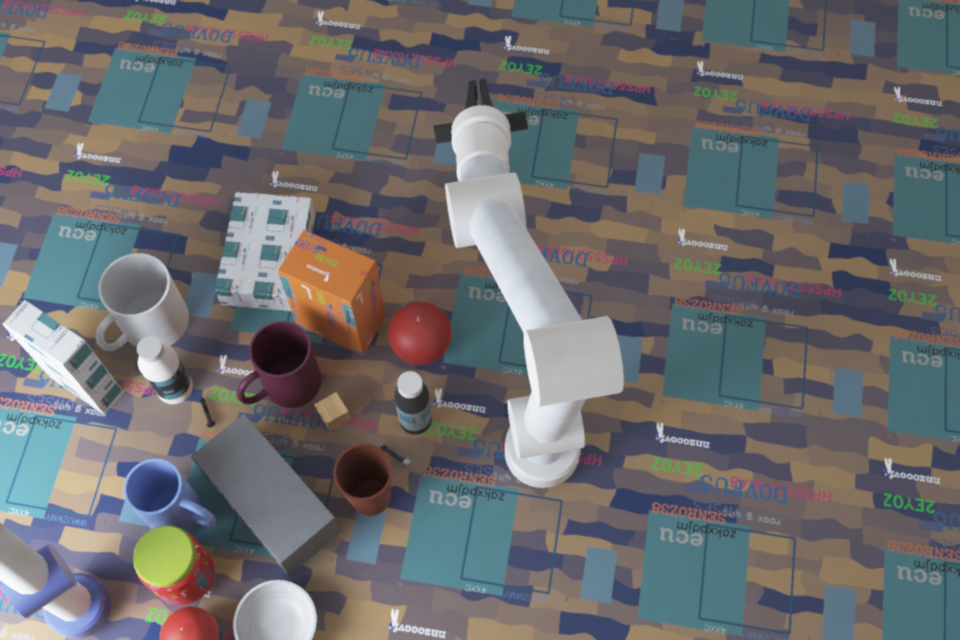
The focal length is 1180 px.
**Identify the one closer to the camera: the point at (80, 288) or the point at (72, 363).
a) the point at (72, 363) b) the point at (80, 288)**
a)

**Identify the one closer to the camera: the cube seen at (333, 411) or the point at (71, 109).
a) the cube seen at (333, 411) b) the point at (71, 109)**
a)

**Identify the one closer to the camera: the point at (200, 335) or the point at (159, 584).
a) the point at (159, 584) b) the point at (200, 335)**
a)

